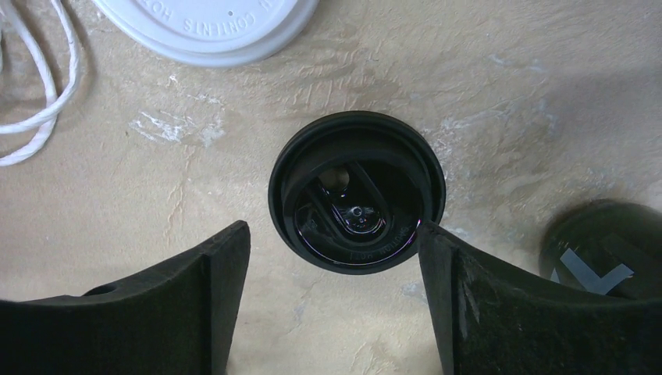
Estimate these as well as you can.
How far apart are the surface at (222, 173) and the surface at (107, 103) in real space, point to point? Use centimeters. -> 6.1 centimeters
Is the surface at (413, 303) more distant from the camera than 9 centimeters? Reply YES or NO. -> YES
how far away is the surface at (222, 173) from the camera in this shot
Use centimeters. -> 17.3 centimeters
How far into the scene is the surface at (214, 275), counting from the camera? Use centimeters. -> 10.4 centimeters
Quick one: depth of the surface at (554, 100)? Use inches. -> 6.1 inches
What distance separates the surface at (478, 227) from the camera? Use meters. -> 0.185 meters
